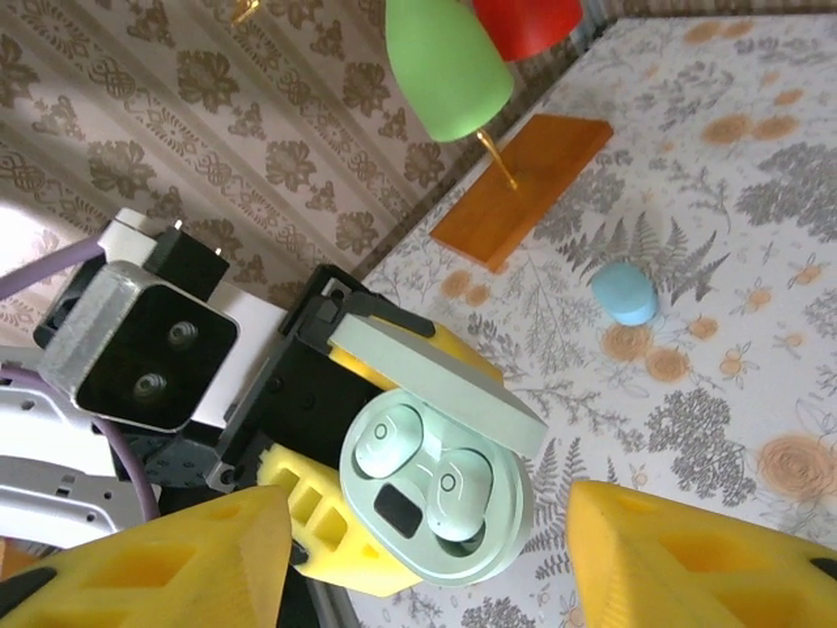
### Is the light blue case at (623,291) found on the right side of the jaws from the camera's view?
Yes.

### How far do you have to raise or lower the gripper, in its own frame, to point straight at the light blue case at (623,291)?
8.8 cm down.

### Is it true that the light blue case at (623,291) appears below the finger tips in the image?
No.

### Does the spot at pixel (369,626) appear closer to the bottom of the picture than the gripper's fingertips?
Yes.

